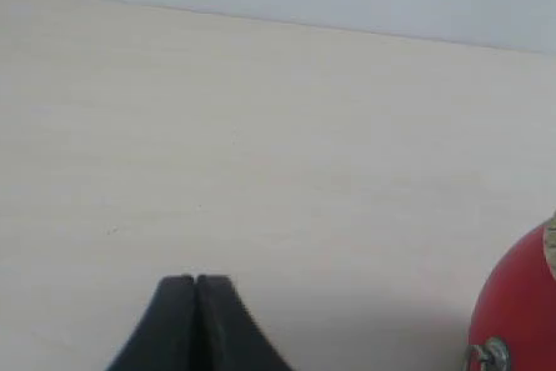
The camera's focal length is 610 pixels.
Measured only along the gripper's pointing direction, how far away from the fingertips is the red drum at (x=529, y=354)? Tell me briefly.
Close to 3.6 inches.
In camera terms, does the TCP go up or down to point at the red drum at (x=529, y=354)? Tell me briefly.
Down.
Looking at the image, how far left or right of the fingertips is the red drum at (x=529, y=354)? Tell me briefly.
4.9 inches to the right, roughly.
